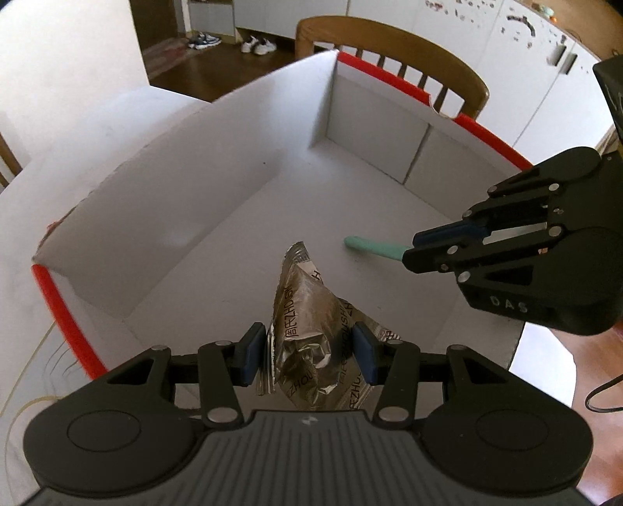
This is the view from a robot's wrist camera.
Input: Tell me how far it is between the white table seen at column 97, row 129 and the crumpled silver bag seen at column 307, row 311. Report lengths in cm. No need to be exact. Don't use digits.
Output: Thirty-nine centimetres
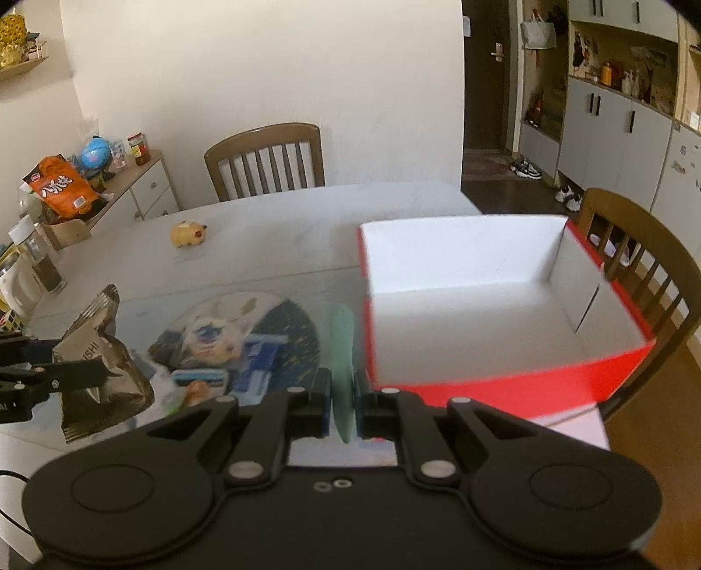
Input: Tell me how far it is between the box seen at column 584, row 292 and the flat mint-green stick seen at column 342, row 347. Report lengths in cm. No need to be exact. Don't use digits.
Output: Thirty-five centimetres
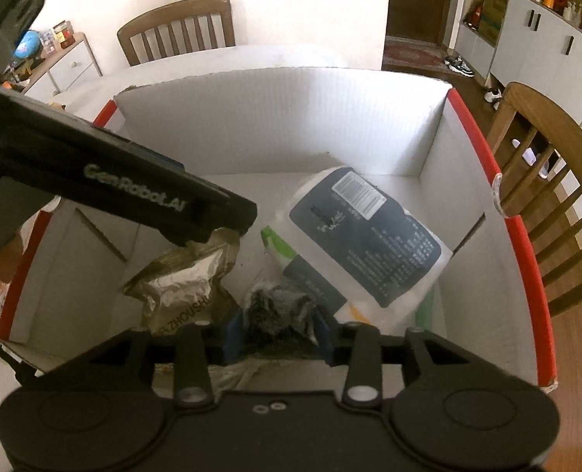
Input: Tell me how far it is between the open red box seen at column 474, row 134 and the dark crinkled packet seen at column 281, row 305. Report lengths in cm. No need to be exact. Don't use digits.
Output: Sixteen centimetres
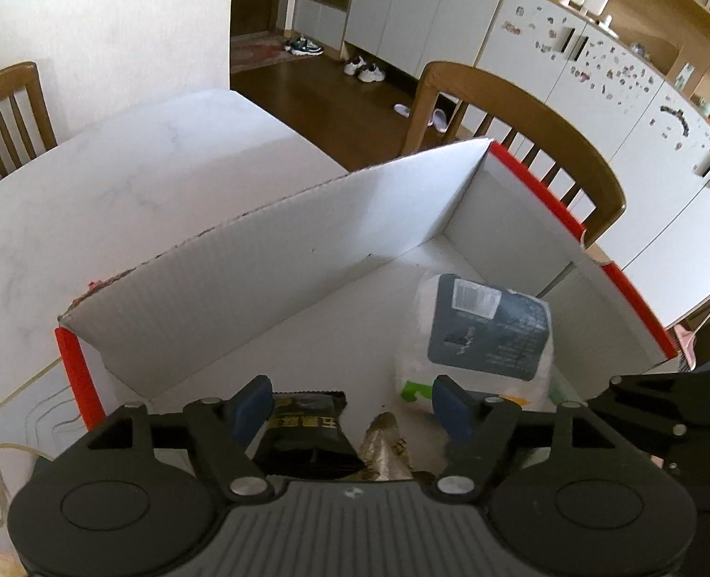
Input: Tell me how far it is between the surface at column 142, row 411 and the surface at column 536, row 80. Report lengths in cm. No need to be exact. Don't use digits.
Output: One hundred eighty-four centimetres
